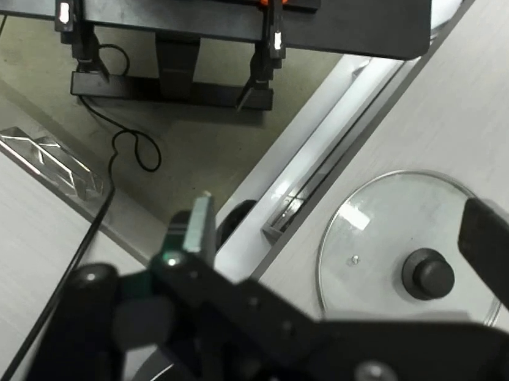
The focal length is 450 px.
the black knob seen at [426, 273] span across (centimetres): 5.8
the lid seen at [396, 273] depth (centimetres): 56.0
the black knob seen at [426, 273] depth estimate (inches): 20.9
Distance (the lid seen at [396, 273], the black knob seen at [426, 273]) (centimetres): 3.9
